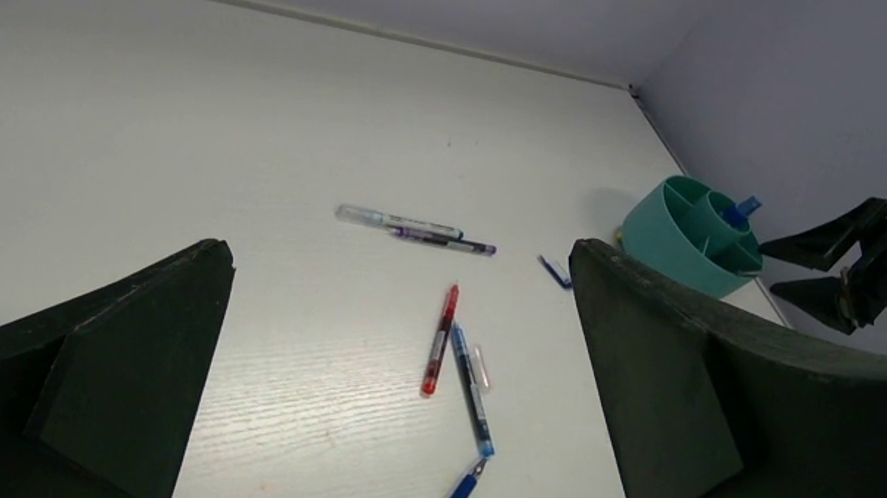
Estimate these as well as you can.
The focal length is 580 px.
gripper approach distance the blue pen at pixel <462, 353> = 4.9 inches
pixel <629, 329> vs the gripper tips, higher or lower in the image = Lower
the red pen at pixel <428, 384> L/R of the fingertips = Right
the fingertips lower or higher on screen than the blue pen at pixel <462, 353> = Higher
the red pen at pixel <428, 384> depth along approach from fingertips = 3.5 inches
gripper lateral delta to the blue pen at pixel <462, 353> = Right 1.7 inches
